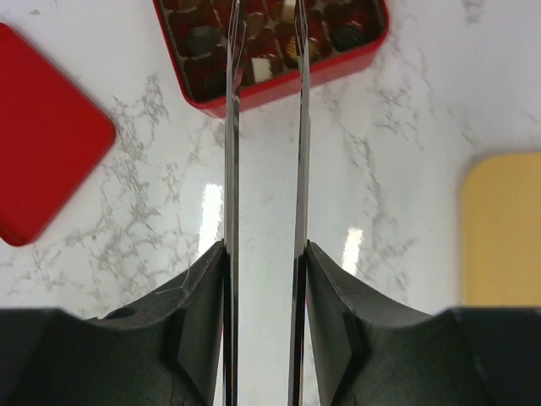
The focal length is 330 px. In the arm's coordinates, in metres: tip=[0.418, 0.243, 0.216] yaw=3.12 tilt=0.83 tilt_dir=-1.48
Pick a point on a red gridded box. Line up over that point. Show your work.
Red gridded box: at (270, 51)
Going straight down, the gripper lands at: (288, 216)
Offset right in the image ≈ -0.013 m
Offset up in the image ≈ 0.154 m
Image right, in the arm's axes = (cos(yaw), sin(yaw)) = (cos(3.12), sin(3.12)) = (-1.000, 0.022)
Image up, in the arm's axes = (-sin(yaw), cos(yaw)) = (-0.022, -1.000)
Move = offset right * image right + offset up * image up = -0.013 * (-1.000, 0.022) + 0.154 * (-0.022, -1.000) = (0.010, -0.154) m
New position = tip + move = (0.418, 0.243) + (0.010, -0.154) = (0.428, 0.089) m
Distance to move = sqrt(0.010^2 + (-0.154)^2) = 0.154 m
Lined up to begin with (within 0.02 m)? 0.154 >= 0.02, so no
